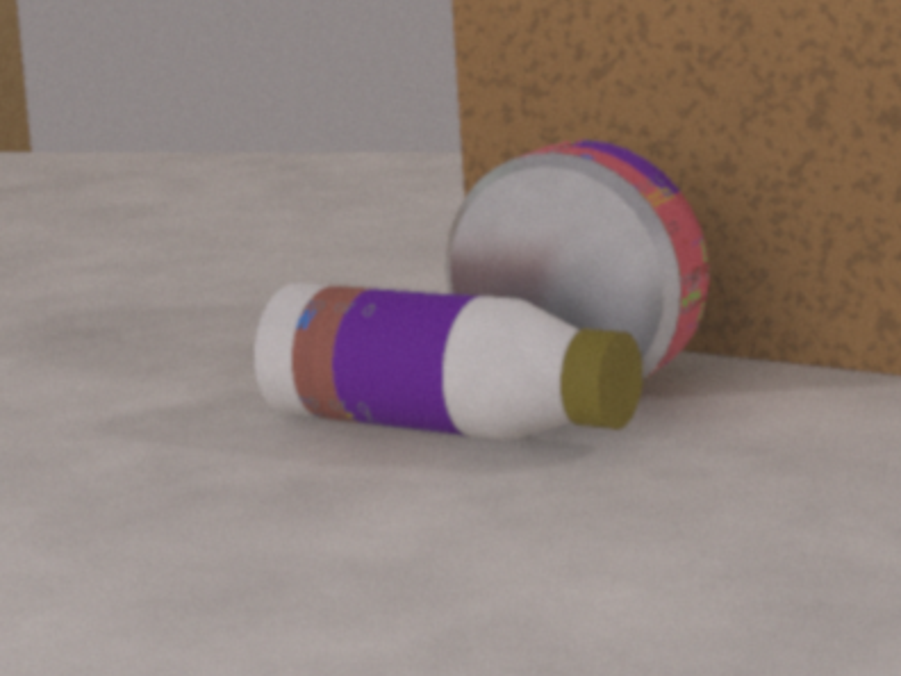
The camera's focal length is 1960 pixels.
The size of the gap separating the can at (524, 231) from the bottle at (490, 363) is 0.010 meters.
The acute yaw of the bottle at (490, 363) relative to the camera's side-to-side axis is 32 deg.
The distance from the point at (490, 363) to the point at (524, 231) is 0.063 meters.
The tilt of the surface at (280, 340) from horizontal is 67 deg.
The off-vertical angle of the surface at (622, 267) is 0 deg.
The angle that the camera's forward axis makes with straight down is 76 deg.
